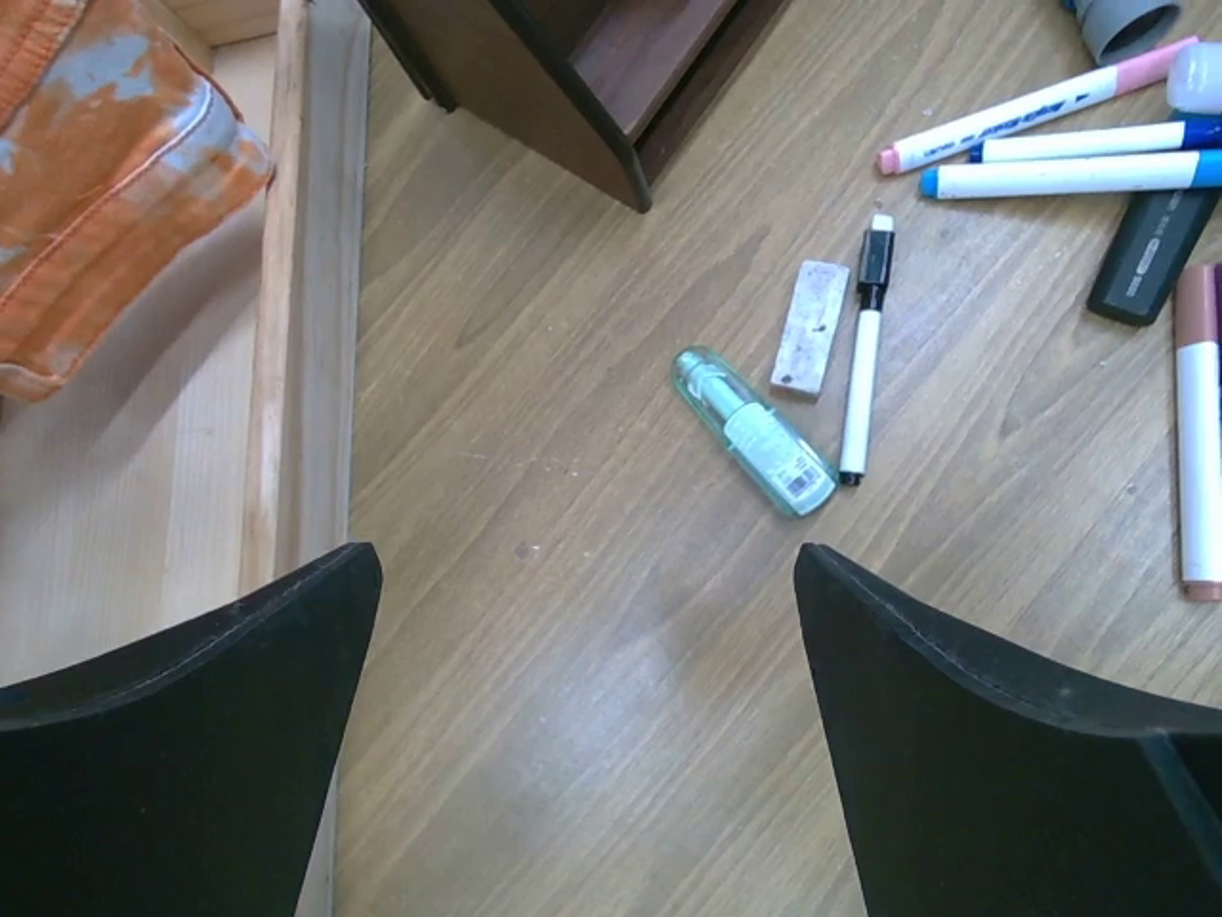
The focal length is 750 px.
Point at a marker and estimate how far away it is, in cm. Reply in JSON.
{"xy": [881, 237], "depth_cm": 30.2}
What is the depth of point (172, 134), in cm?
29.2
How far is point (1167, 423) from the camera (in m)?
0.277
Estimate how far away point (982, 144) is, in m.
0.308
